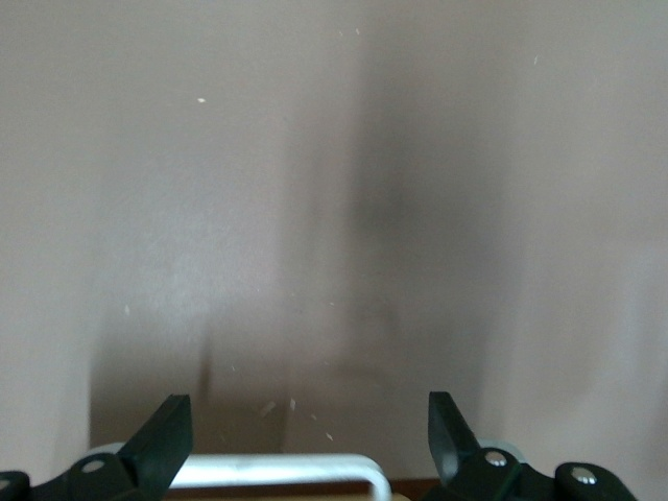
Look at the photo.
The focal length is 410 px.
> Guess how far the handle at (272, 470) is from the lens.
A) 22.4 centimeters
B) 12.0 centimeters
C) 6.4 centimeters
A) 22.4 centimeters
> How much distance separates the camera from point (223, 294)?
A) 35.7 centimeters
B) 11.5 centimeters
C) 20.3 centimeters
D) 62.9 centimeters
A) 35.7 centimeters
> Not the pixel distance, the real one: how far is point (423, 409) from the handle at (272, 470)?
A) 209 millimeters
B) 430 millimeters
A) 209 millimeters
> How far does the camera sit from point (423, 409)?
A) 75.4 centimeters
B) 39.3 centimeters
B) 39.3 centimeters
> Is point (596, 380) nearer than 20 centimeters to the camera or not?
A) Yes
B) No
B) No
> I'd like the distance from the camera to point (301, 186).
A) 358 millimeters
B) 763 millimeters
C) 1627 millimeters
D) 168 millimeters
A) 358 millimeters
